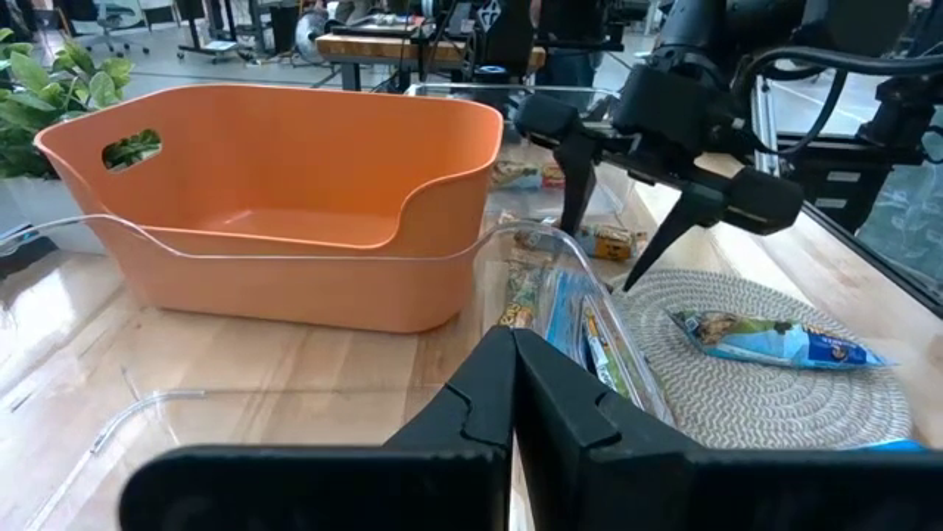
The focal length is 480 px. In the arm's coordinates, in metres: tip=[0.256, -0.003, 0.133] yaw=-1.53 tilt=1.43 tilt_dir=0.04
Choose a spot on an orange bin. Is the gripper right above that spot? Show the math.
Orange bin: pixel (310, 191)
Going straight down, the gripper lands: below the image
Error right in the image ≈ -0.164 m
Error up in the image ≈ 0.344 m
Image right, in the arm's axes = (cos(yaw), sin(yaw)) = (cos(-1.53), sin(-1.53)) = (0.041, -0.999)
Image up, in the arm's axes = (-sin(yaw), cos(yaw)) = (0.999, 0.041)
Move = error right * image right + error up * image up = -0.164 * (0.041, -0.999) + 0.344 * (0.999, 0.041) = (0.337, 0.178) m
Target = tip + move = (0.256, -0.003) + (0.337, 0.178) = (0.593, 0.175) m
Distance to move = sqrt(0.337^2 + 0.178^2) = 0.381 m
Lined up (within 0.02 m)? 0.381 >= 0.02, so no
